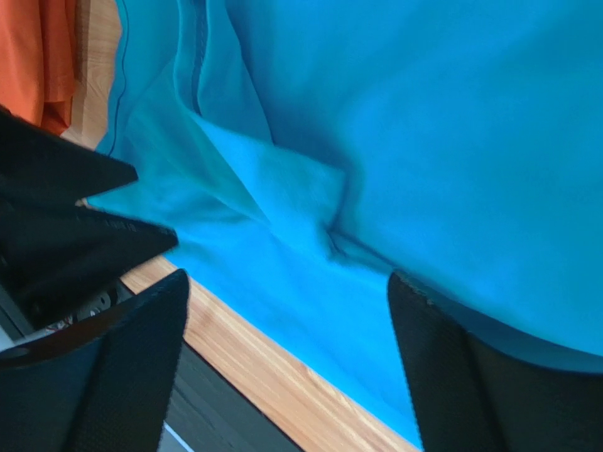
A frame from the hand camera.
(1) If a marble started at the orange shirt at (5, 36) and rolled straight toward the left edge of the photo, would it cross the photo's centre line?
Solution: no
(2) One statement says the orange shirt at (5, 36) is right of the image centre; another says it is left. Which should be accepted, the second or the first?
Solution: the second
